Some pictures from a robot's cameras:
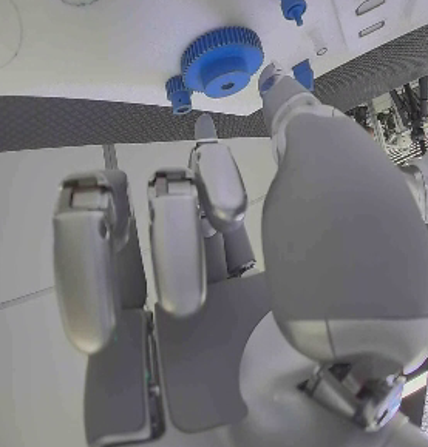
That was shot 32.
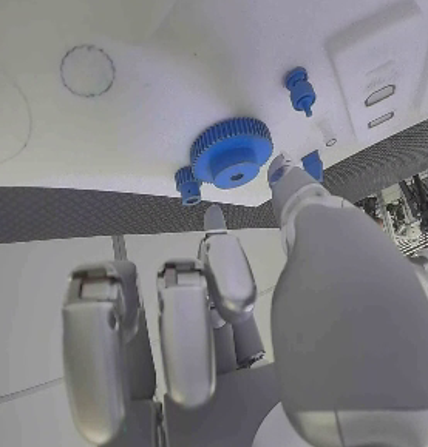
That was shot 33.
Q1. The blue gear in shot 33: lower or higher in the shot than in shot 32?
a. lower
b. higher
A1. a

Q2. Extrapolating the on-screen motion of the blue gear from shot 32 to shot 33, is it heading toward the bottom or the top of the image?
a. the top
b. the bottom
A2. b

